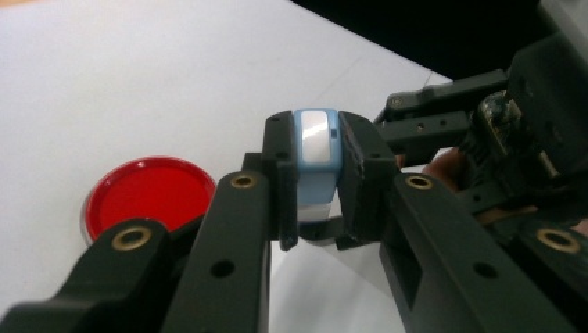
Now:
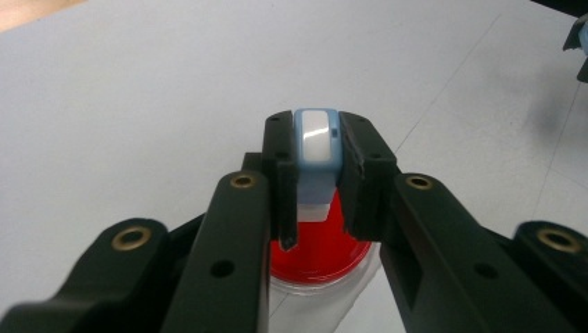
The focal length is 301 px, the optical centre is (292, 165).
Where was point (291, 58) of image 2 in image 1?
[174, 82]
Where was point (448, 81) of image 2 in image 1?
[311, 106]
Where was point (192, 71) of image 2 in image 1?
[71, 88]
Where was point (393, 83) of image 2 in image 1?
[263, 106]
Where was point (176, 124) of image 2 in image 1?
[45, 133]
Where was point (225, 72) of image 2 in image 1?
[106, 91]
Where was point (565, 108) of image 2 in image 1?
hidden
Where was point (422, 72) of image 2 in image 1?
[290, 99]
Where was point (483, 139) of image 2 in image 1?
hidden
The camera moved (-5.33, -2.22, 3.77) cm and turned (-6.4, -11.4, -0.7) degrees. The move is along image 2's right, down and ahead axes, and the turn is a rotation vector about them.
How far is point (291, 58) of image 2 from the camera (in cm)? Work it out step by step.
Same point in image 1: (174, 82)
Lens distortion: small
Without the rotation = (174, 82) rotated by (6.4, 11.4, 0.7) degrees = (237, 49)
Parallax in x = 237 - 291 = -54 px
Pixels from centre = 237 - 292 = -55 px
Depth = (focal length × move right - pixels from centre × move ahead) / parallax = (301 × (-5.33) - (-55) × 3.77) / (-54) = (-1604.33 - (-207.35)) / (-54) = -1396.98 / (-54) = 25.9 cm
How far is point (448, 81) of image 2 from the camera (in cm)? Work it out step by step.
Same point in image 1: (311, 106)
Lens distortion: small
Without the rotation = (311, 106) rotated by (6.4, 11.4, 0.7) degrees = (375, 68)
Parallax in x = 375 - 448 = -73 px
Pixels from centre = 375 - 292 = 83 px
Depth = (focal length × move right - pixels from centre × move ahead) / parallax = (301 × (-5.33) - 83 × 3.77) / (-73) = (-1604.33 - 312.91) / (-73) = -1917.24 / (-73) = 26.3 cm
